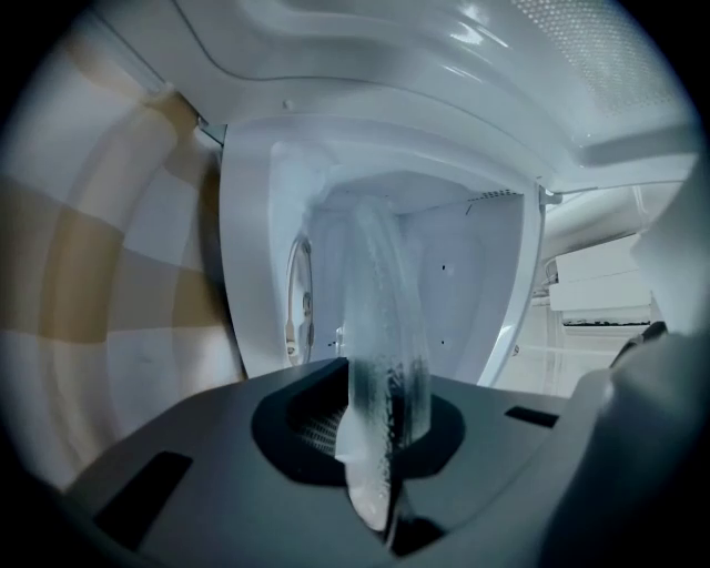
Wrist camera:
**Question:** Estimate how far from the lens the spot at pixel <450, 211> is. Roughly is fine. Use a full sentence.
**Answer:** The estimated depth of the spot at pixel <450, 211> from the camera is 18 centimetres.

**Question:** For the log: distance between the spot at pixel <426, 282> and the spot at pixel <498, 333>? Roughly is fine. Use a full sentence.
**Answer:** Measured in 3D, the distance from the spot at pixel <426, 282> to the spot at pixel <498, 333> is 16 centimetres.

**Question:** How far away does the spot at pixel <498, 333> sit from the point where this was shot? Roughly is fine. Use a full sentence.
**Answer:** The spot at pixel <498, 333> has a depth from the camera of 12 centimetres.

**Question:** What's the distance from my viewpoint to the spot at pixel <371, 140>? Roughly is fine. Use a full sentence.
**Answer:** The estimated depth of the spot at pixel <371, 140> from the camera is 7 centimetres.

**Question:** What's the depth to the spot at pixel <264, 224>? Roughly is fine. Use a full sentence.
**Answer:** Along the camera's viewing axis, the spot at pixel <264, 224> is 8 centimetres out.

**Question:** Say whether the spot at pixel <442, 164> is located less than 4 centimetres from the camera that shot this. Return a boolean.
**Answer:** false

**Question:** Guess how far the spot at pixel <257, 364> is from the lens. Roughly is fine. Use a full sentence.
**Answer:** From where the picture was taken, the spot at pixel <257, 364> is about 10 centimetres away.

